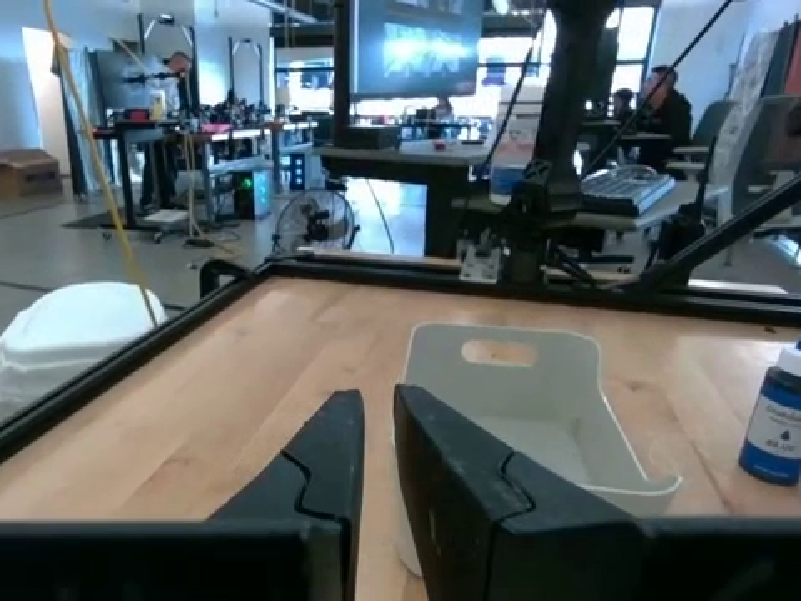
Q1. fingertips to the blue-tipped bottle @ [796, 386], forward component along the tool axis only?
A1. approx. 0.214m

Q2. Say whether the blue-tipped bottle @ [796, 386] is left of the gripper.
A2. no

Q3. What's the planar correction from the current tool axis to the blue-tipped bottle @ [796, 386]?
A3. right 0.296m, down 0.112m

